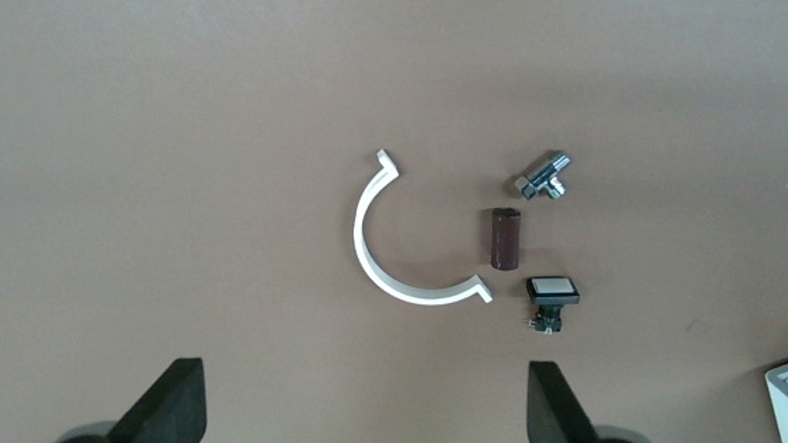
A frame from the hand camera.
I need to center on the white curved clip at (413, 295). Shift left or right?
right

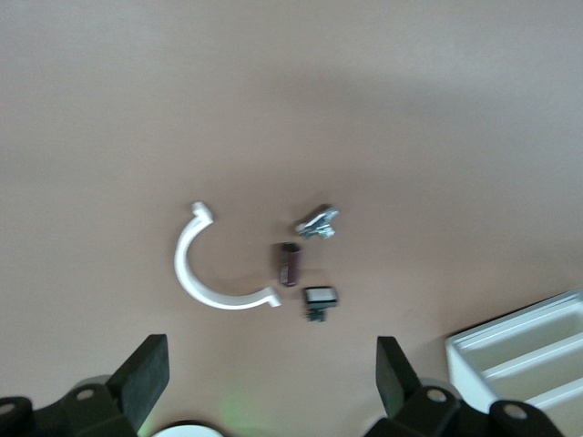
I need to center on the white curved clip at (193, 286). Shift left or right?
left

